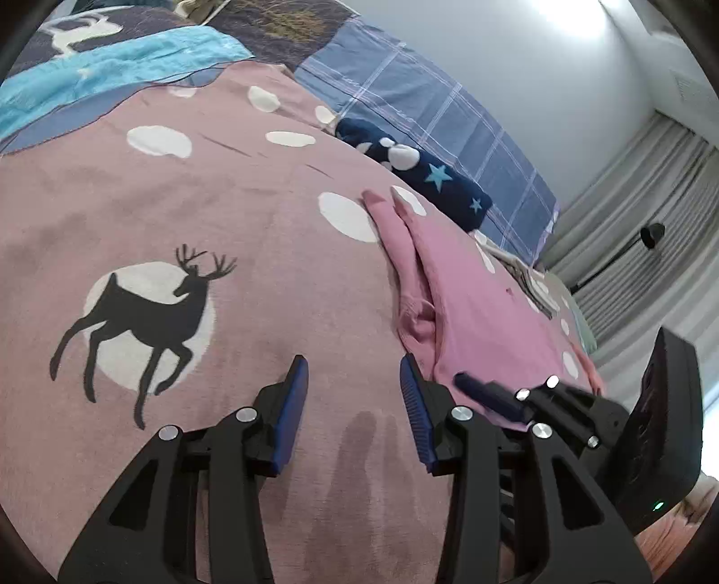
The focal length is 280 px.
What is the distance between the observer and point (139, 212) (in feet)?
0.391

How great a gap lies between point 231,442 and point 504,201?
1.383 m

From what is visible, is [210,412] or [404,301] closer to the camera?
[210,412]

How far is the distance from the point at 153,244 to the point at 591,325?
167.8 cm

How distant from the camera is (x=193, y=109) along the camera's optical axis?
0.240 metres

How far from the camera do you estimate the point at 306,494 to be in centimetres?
8.3

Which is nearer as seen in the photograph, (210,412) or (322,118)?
(210,412)

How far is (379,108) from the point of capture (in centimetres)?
85.1

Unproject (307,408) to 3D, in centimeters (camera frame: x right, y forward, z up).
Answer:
(-2.1, 10.8, -4.9)

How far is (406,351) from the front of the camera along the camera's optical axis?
0.169 metres

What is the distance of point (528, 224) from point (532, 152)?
43.4cm

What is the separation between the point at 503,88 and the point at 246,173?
141.5 centimetres

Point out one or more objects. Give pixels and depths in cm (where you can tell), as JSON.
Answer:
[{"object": "pink deer-print bedspread", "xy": [252, 215], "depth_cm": 17.3}, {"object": "blue plaid sheet", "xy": [449, 103], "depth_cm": 91.6}, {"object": "pink garment", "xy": [476, 306], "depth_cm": 28.6}, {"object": "turquoise blanket", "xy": [112, 72]}]

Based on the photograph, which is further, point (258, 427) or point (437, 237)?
point (437, 237)

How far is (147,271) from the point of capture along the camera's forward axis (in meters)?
0.108

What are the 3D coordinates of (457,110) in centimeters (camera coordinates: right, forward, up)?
(42.9, 93.5, 77.1)

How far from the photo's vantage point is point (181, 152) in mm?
178

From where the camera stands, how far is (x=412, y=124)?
904 millimetres
